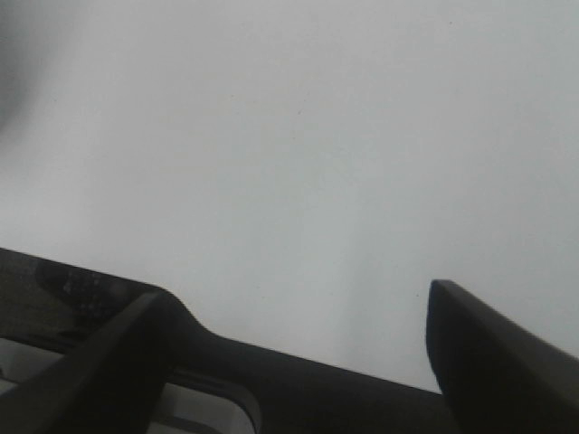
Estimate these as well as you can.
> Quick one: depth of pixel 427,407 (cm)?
33.5 cm
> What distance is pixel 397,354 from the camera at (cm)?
34.3 cm
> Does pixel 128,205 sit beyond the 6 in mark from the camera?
yes
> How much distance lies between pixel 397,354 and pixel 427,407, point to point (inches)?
1.6 in
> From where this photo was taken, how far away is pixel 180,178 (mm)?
376 mm
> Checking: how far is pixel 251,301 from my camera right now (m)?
0.353 m
